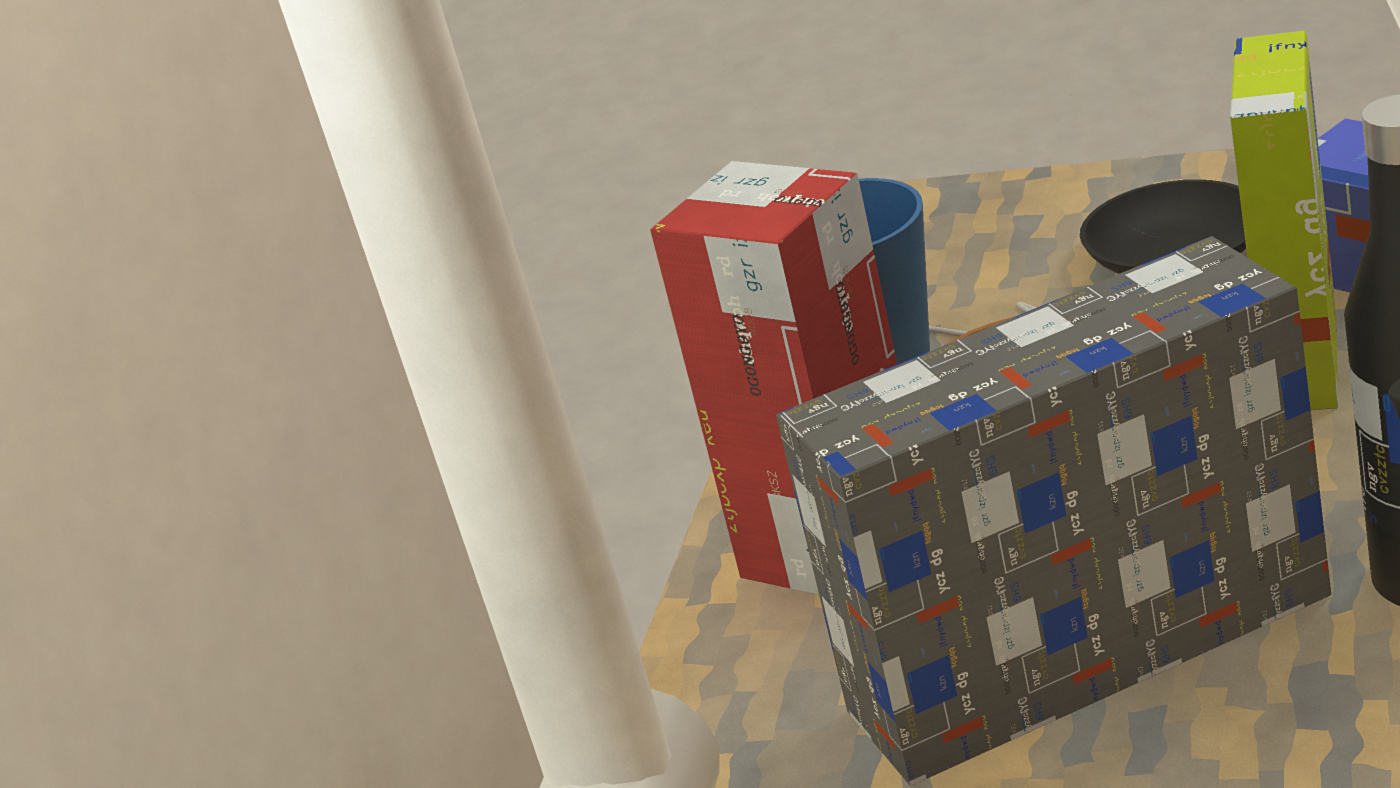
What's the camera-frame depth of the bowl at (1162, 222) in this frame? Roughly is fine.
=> Maybe 5 ft.
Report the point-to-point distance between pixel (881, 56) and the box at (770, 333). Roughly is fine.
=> It comes to 10 ft.
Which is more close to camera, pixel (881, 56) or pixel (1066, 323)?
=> Looks like pixel (1066, 323).
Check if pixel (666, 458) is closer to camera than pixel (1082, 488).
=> No
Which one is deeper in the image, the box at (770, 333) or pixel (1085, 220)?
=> I'd go with pixel (1085, 220).
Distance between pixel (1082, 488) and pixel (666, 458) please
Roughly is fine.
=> It's about 7 ft.
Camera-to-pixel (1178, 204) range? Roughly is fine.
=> Roughly 5 ft.
